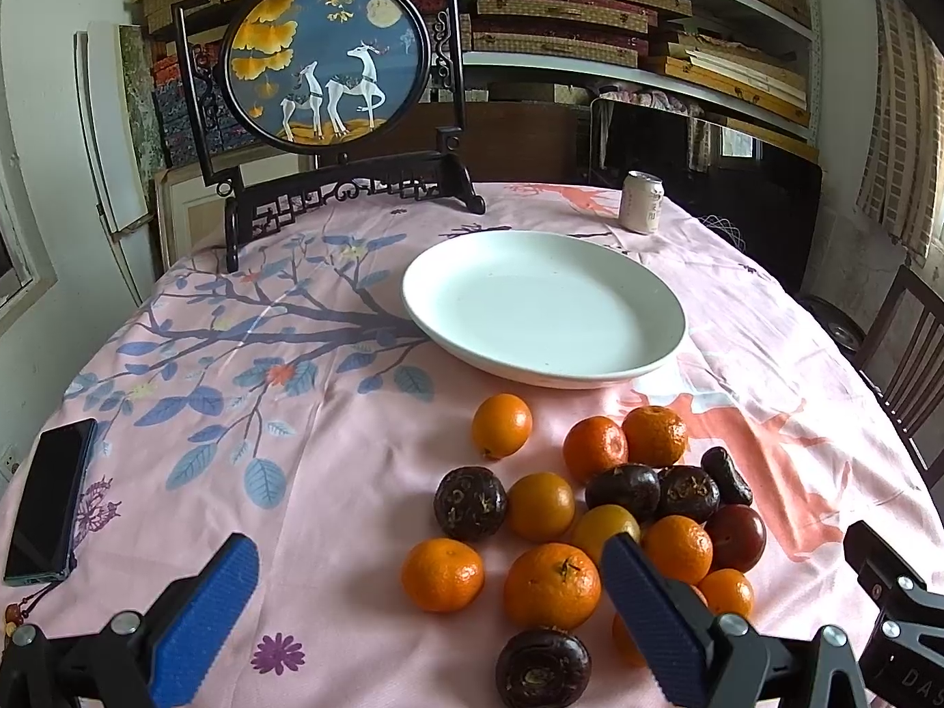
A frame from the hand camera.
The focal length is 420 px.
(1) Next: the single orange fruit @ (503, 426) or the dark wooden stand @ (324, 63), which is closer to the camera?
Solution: the single orange fruit
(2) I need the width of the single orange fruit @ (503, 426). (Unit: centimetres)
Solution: about 4.0 centimetres
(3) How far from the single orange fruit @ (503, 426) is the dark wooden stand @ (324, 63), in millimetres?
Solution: about 551 millimetres
